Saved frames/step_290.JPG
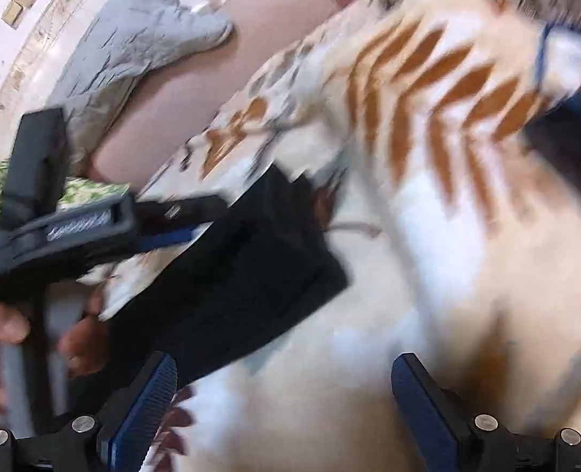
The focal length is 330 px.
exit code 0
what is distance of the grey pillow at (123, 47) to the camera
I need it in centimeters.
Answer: Around 49.4 centimeters.
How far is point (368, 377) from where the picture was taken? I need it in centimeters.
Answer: Looks like 12.5 centimeters.
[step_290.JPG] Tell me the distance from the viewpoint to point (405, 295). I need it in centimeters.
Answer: I'd say 13.6 centimeters.
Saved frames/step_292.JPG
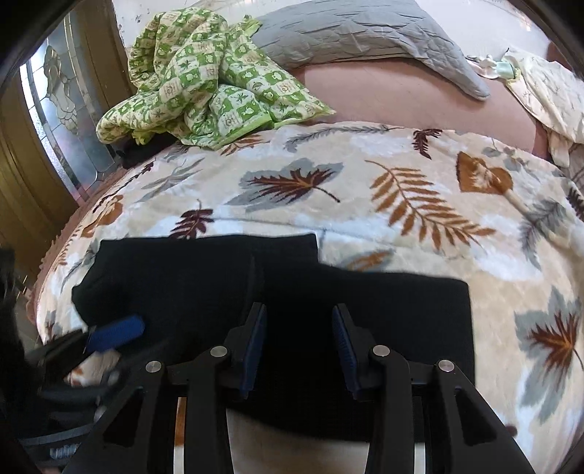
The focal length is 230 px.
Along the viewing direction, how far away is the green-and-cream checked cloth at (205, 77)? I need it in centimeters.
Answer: 32.9 centimeters or so.
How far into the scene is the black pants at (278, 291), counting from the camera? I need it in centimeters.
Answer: Depth: 15.4 centimeters.
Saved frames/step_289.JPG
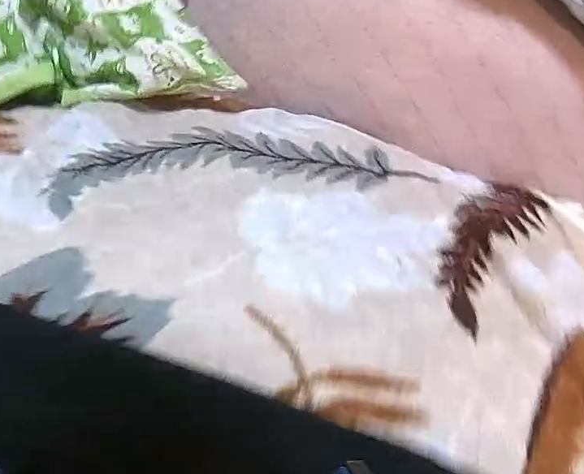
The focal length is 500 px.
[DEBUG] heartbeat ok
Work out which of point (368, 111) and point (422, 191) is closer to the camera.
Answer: Pretty sure it's point (422, 191).
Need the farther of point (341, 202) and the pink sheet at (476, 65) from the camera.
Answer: The pink sheet at (476, 65) is further.
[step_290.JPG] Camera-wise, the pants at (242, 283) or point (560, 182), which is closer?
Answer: I'd say point (560, 182).
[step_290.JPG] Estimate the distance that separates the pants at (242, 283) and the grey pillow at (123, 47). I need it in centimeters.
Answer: I'd say 56.6 centimeters.
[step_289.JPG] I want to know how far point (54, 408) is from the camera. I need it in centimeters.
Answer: 15.2 centimeters or so.
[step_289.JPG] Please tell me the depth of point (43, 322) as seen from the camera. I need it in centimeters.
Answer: Close to 17.9 centimeters.
